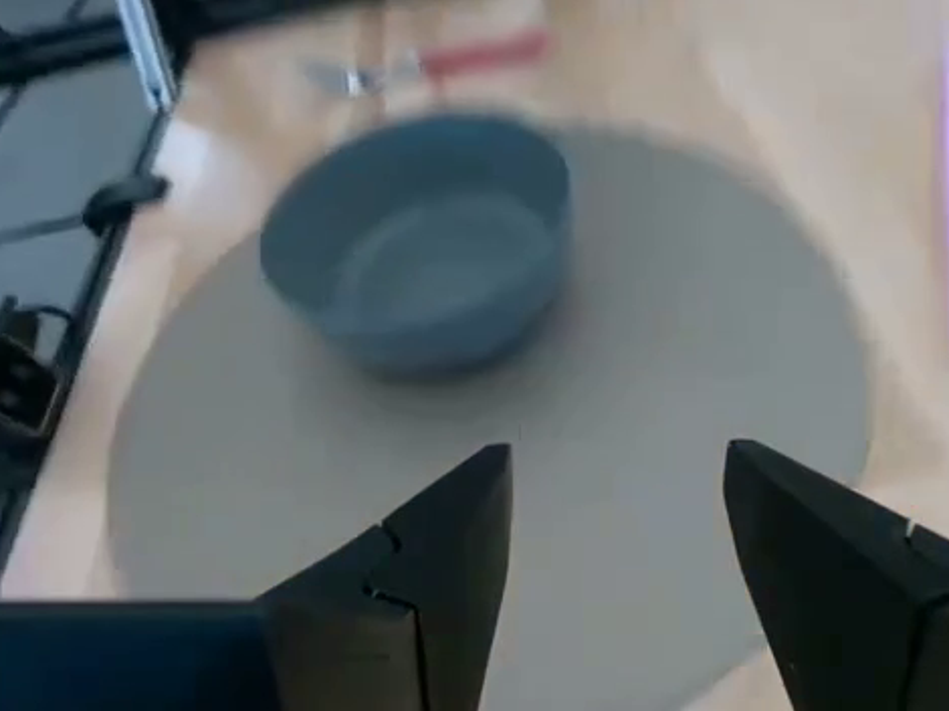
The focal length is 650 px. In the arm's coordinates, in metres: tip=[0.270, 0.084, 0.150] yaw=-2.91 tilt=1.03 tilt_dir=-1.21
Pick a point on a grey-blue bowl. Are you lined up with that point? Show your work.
Grey-blue bowl: at (414, 239)
Spot straight below the gripper: (676, 677)
Error right in the image ≈ -0.130 m
Error up in the image ≈ 0.251 m
Image right, in the arm's axes = (cos(yaw), sin(yaw)) = (cos(-2.91), sin(-2.91)) = (-0.973, -0.230)
Image up, in the arm's axes = (-sin(yaw), cos(yaw)) = (0.230, -0.973)
Move = error right * image right + error up * image up = -0.130 * (-0.973, -0.230) + 0.251 * (0.230, -0.973) = (0.184, -0.214) m
Target = tip + move = (0.270, 0.084) + (0.184, -0.214) = (0.454, -0.130) m
Length of the move = sqrt(0.184^2 + (-0.214)^2) = 0.282 m
Lined up (within 0.02 m)? 0.282 >= 0.02, so no
